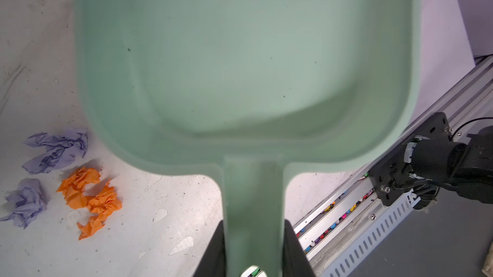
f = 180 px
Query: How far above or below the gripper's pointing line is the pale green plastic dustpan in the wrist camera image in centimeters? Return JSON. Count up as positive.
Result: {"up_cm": 6.6}
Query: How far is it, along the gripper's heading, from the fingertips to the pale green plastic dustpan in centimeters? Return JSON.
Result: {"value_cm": 4.1}
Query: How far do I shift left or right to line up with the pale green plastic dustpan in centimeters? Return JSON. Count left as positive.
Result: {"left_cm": 0.3}
